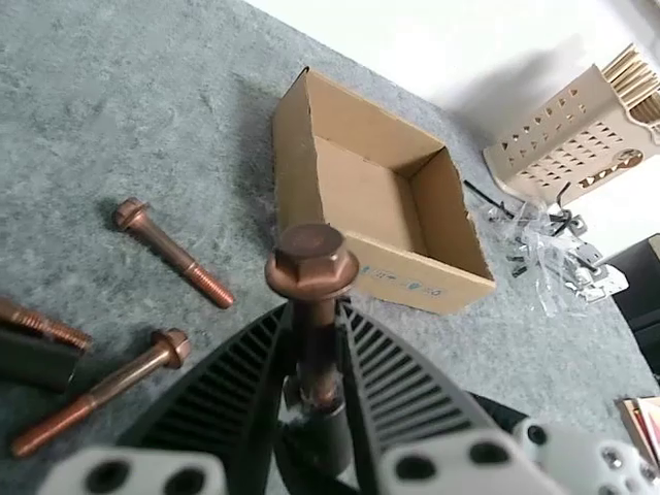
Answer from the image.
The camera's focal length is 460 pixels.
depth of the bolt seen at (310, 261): 10.1 cm
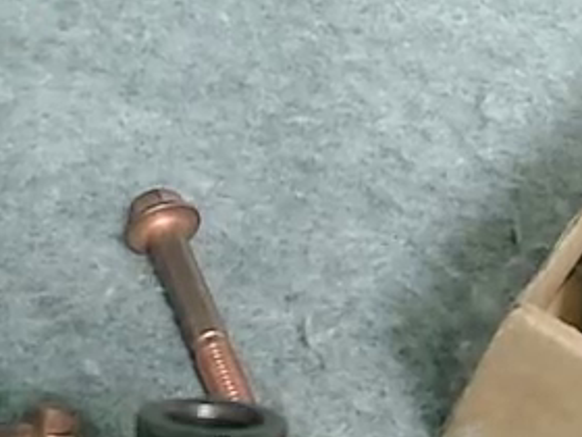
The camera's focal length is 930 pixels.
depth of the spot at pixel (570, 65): 34.6 cm
